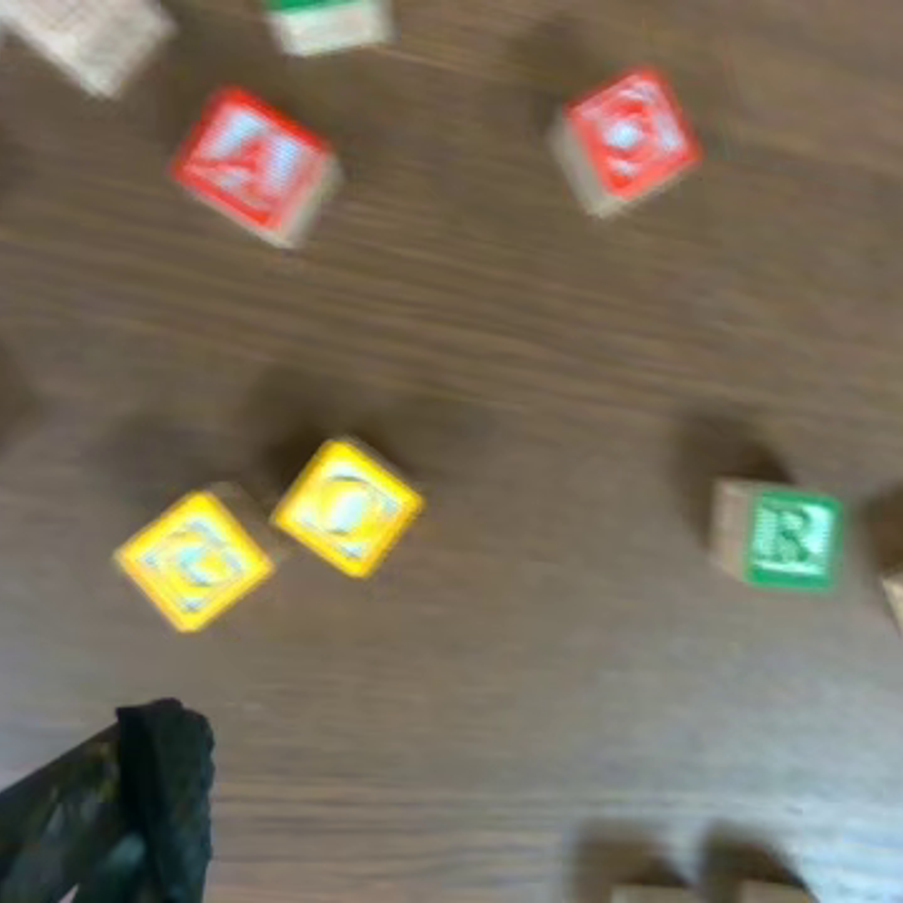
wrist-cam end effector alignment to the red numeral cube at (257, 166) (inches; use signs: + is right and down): [-3.4, -1.7]
